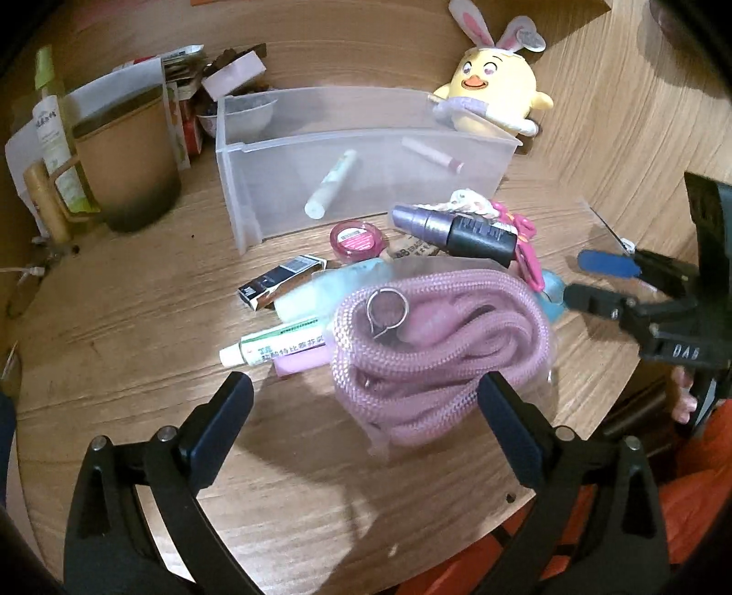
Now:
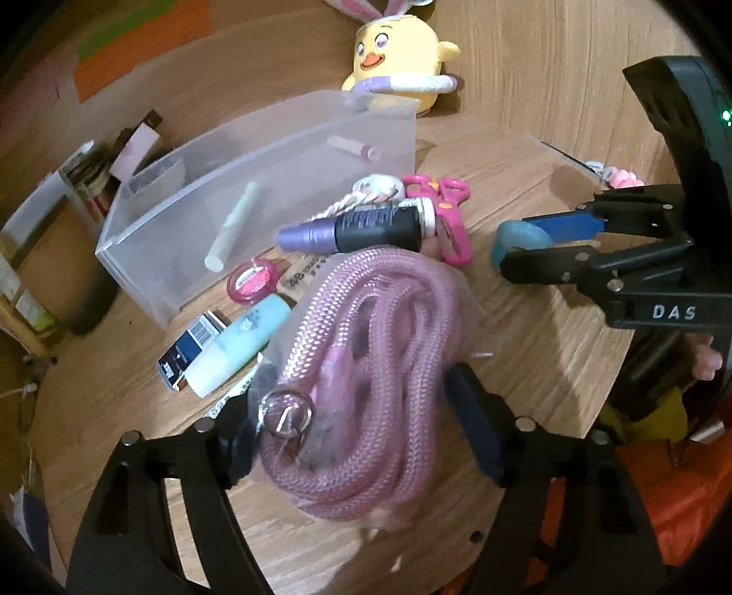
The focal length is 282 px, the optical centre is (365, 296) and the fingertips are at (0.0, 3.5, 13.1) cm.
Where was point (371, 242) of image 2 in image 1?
[476, 247]
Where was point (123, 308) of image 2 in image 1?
[183, 220]
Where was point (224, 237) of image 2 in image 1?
[327, 190]
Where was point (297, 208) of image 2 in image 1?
[388, 190]
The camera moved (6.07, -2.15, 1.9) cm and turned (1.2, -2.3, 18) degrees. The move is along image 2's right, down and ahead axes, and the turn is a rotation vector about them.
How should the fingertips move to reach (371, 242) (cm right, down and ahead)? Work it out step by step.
Same point in image 1: (476, 247)
Lens distortion: small
With the camera's turn undone = (476, 247) rotated by (-1.2, 2.3, -18) degrees = (469, 218)
Parallax in x = 469 - 371 = 98 px
Pixels from centre = 469 - 365 = 104 px
Depth = (focal length * move right - pixels from centre * move ahead) / parallax = (282 * 6.07 - 104 * 1.9) / 98 = (1711.74 - 197.6) / 98 = 1514.14 / 98 = 15.5 cm
Right of the camera = (x - centre x) * depth / focal length = (371 - 365) * 15.5 / 282 = 0.3 cm
Down from the camera = (y - centre y) * depth / focal length = (242 - 296) * 15.5 / 282 = -3.0 cm
Offset = (right, down, depth) - fingertips = (0.3, -3.0, 15.5) - (0.0, 3.5, 13.1) = (0.3, -6.5, 2.4) cm
Between the fingers? no
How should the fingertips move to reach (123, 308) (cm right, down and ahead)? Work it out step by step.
Same point in image 1: (183, 220)
Lens distortion: too large to triangulate
Estimated depth ~ 18.3 cm
Right of the camera ~ -21.8 cm
Down from the camera ~ 1.1 cm
Offset = (right, down, depth) - fingertips = (-21.8, 1.1, 18.3) - (0.0, 3.5, 13.1) = (-21.8, -2.4, 5.2) cm
Between the fingers? no
